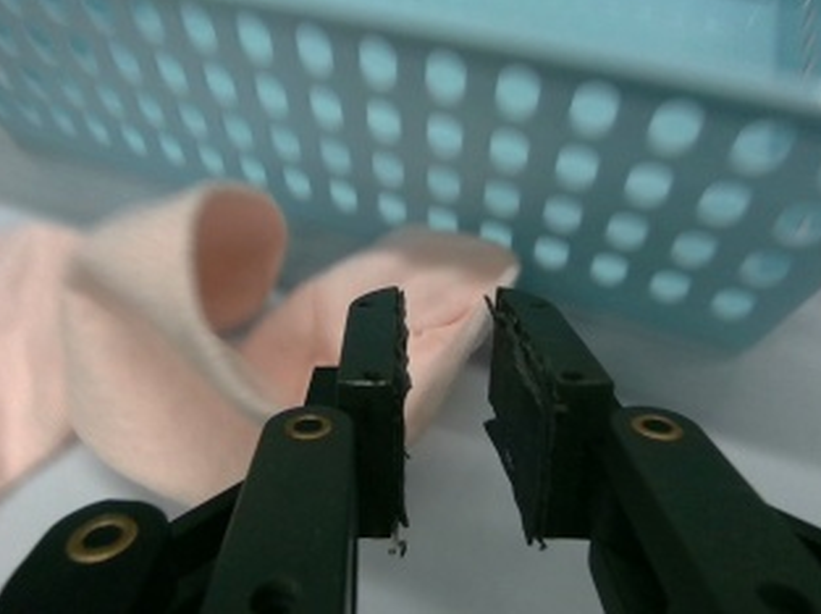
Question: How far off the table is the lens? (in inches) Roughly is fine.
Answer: Approximately 6 inches

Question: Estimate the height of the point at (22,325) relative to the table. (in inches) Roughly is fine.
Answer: Approximately 0 inches

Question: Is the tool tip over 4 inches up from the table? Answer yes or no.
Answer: No

